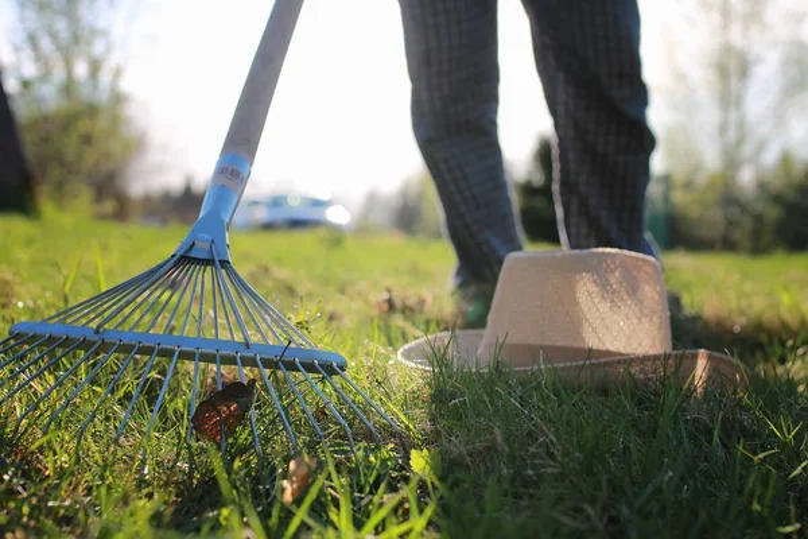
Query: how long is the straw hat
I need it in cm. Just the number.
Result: 34.9
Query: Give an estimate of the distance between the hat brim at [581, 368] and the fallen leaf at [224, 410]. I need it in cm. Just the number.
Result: 33.0
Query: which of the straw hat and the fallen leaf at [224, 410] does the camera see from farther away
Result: straw hat
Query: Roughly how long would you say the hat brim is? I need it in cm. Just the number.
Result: 33.1
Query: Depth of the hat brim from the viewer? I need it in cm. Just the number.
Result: 101.7
